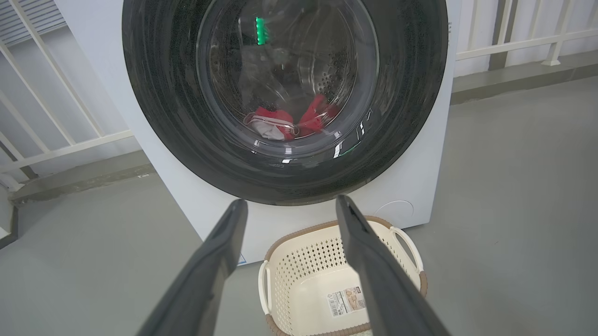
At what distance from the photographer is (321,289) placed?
0.516 meters

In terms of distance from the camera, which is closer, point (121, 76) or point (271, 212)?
point (121, 76)

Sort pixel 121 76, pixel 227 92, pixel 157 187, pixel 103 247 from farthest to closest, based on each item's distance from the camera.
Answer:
pixel 157 187 → pixel 103 247 → pixel 227 92 → pixel 121 76

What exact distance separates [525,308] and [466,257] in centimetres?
12.9

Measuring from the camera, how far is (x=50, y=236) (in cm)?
89.2

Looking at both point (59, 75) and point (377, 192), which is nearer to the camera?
point (377, 192)

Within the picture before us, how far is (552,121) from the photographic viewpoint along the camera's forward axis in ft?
2.850

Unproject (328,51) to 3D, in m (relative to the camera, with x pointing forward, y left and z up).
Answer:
(0.403, -0.052, 0.200)

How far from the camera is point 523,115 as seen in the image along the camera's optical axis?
3.118 ft

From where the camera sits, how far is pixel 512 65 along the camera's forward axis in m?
1.162

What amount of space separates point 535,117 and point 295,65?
1.114 meters

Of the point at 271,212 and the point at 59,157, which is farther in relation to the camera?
the point at 59,157

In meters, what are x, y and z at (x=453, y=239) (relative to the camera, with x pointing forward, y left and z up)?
(0.552, -0.378, -0.187)

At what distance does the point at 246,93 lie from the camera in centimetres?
44.8

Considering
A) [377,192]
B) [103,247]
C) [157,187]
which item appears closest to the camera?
[377,192]

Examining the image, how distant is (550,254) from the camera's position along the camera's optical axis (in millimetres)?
467

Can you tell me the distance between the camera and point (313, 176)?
16.79 inches

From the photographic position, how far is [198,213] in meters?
0.481

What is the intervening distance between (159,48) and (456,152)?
3.097 feet

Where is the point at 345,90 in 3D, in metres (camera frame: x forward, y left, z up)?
(0.438, -0.089, 0.141)

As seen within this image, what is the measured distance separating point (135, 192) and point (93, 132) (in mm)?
353

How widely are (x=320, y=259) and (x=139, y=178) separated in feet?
3.521

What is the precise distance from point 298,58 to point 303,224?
0.359 meters
